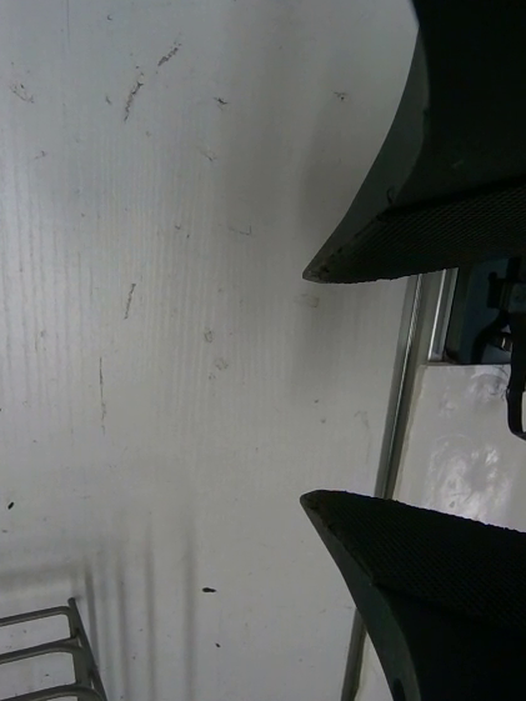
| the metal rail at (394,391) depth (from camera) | 0.277 m |
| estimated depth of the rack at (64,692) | 0.253 m |
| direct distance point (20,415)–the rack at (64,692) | 0.161 m |
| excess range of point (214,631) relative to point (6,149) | 0.098 m |
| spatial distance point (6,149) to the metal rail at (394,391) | 0.218 m |
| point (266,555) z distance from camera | 0.278 m |
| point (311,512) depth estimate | 0.131 m |
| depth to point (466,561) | 0.093 m |
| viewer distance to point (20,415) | 0.211 m |
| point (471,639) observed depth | 0.066 m |
